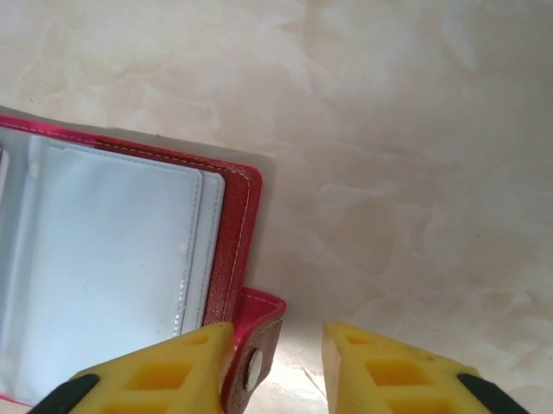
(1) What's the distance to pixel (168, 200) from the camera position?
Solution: 11.2 centimeters
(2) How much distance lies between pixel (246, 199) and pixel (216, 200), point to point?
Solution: 1.0 centimeters
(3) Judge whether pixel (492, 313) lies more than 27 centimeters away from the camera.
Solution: no
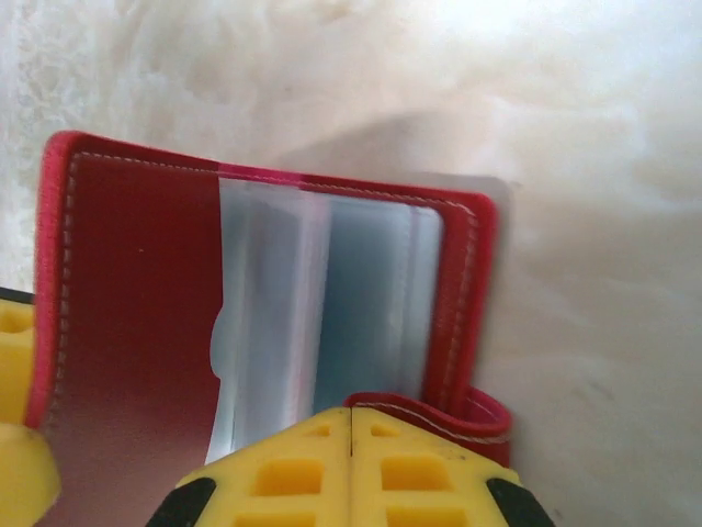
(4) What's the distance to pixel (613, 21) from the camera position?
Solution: 7.3 centimeters
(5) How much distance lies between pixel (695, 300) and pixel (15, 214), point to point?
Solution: 48.4 centimeters
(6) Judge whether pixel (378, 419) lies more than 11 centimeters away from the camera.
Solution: no
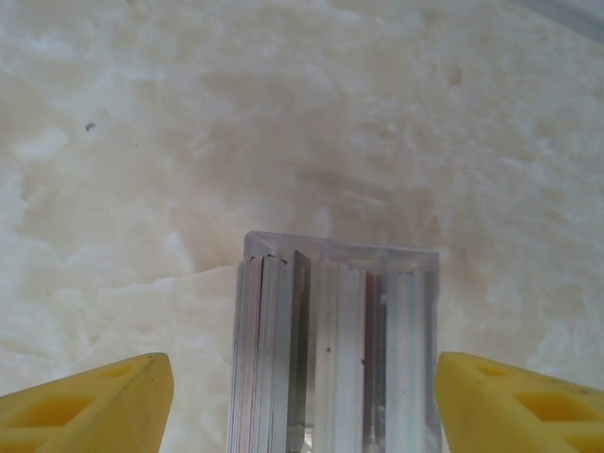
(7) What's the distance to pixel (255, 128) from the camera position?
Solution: 22.4 centimeters
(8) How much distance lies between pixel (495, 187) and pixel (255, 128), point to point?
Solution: 17.0 centimeters
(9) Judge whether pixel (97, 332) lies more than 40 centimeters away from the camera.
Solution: no
